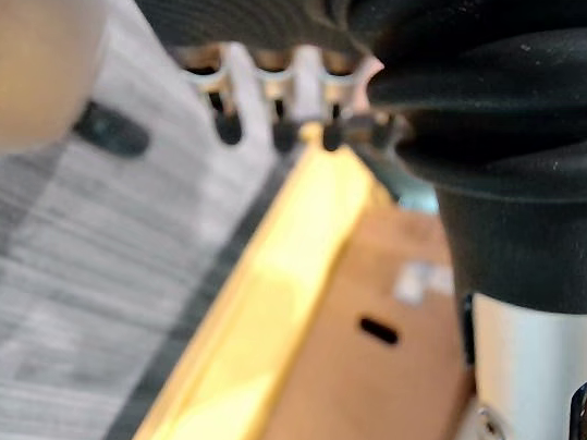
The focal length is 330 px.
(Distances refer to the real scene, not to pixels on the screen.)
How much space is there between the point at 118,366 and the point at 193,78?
0.68m

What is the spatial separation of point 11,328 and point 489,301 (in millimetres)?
685

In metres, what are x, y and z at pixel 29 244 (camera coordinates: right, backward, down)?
(-0.417, -0.526, 0.039)

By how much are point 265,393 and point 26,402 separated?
15.57 inches

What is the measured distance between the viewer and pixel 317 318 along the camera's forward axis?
61.5 centimetres

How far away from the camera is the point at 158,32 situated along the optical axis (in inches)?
3.66

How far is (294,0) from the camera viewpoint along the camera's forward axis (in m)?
0.07

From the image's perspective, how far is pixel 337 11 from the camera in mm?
68

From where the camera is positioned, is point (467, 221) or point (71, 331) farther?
point (71, 331)

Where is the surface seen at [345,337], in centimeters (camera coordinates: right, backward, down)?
(8.8, -55.7, 19.6)

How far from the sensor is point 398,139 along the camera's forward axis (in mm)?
74

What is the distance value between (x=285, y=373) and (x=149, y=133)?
50.8 centimetres

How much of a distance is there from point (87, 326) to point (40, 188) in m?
0.25

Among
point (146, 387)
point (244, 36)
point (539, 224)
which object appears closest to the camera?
point (539, 224)

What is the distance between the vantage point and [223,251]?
29.21 inches

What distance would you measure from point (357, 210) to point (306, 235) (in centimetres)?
13.0

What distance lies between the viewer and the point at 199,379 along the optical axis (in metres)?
0.52

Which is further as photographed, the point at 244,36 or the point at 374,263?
the point at 374,263

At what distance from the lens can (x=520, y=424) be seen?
77 millimetres

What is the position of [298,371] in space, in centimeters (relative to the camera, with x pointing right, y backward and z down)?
(1.0, -58.6, 26.7)

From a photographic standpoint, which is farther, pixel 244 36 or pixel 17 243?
pixel 17 243

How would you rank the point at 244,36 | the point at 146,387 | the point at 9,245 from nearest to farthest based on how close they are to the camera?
the point at 244,36
the point at 9,245
the point at 146,387

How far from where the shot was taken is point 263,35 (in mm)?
91
